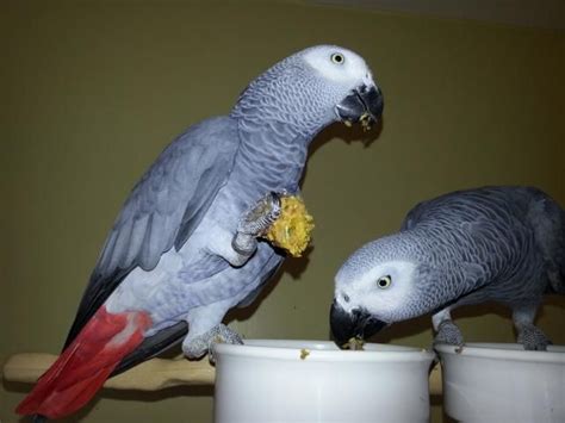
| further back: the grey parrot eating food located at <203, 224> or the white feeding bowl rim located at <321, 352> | grey parrot eating food |
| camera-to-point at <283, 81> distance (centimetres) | 55 |
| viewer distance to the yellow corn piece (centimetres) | 48 |
